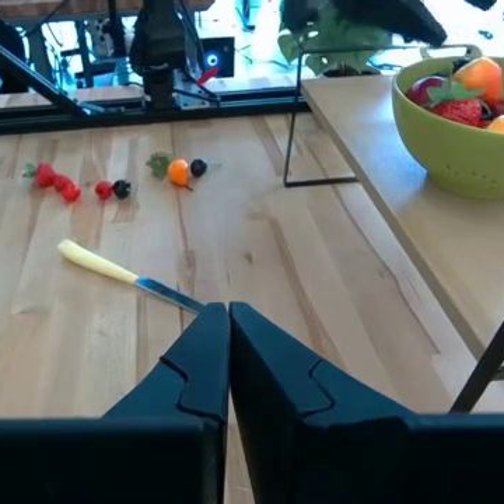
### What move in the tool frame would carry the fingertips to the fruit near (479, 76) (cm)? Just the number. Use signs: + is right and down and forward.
[19.4, -5.9, 24.9]

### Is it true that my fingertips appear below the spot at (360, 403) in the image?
no

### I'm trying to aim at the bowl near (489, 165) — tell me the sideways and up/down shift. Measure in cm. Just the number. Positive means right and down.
[17.9, -0.5]

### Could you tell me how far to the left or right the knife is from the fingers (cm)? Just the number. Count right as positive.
-12.8

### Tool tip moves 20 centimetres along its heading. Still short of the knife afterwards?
yes

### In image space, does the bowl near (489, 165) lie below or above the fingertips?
above

